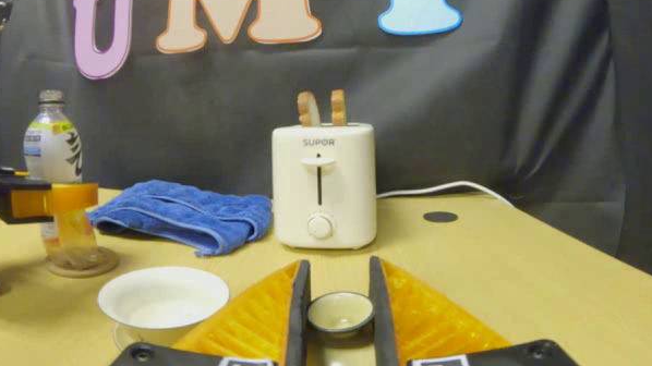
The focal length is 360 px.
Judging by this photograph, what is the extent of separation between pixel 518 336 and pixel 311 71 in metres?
0.659

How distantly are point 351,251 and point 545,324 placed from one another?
0.269 metres

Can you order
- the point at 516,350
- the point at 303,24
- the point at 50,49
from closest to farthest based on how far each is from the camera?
the point at 516,350, the point at 303,24, the point at 50,49

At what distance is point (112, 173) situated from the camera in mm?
828

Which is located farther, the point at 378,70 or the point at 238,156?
the point at 238,156

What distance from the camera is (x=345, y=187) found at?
0.425 m

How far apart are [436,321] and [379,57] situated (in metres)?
0.675

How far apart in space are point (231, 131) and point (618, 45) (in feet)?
3.048

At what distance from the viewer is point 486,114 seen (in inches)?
25.37

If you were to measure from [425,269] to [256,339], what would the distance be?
326 mm

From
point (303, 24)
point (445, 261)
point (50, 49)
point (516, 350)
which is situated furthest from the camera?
point (50, 49)

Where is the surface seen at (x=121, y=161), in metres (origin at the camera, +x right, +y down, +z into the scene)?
(-0.547, -0.041, 0.818)

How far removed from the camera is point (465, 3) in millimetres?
599

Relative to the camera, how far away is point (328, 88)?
711mm

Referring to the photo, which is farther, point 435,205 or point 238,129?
point 238,129

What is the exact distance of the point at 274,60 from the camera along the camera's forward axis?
0.701m

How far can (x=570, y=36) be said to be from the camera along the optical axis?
546 mm

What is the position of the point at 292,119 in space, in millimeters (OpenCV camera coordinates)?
(-73, -156, 740)

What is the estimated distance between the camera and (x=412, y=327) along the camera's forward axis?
0.098 metres

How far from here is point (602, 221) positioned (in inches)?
25.09

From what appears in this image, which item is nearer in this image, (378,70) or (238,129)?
(378,70)

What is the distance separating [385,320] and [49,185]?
0.329m

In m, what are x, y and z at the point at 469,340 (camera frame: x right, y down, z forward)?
(0.040, 0.054, 0.087)
